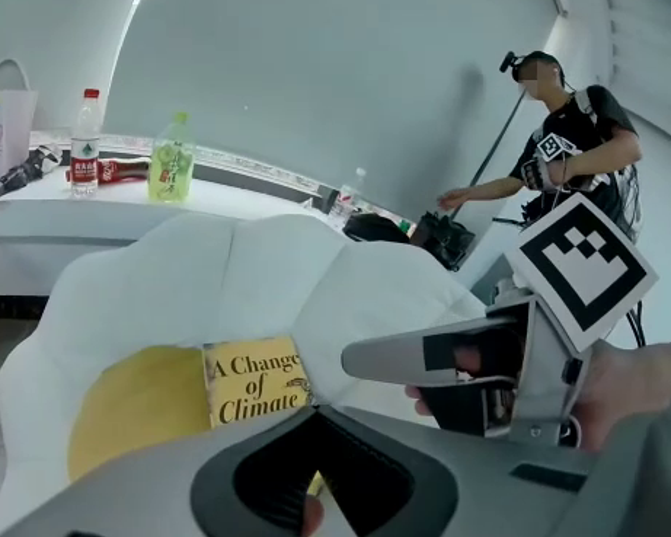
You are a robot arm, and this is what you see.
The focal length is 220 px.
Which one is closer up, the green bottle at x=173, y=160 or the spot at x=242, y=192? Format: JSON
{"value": "green bottle at x=173, y=160"}
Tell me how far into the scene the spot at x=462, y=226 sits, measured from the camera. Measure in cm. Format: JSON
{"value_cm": 134.2}
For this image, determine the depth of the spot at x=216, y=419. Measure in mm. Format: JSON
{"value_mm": 224}
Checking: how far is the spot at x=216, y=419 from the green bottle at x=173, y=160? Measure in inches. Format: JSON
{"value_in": 20.3}
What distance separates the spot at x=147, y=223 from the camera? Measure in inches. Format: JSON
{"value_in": 16.0}
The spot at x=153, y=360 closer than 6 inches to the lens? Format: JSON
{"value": false}
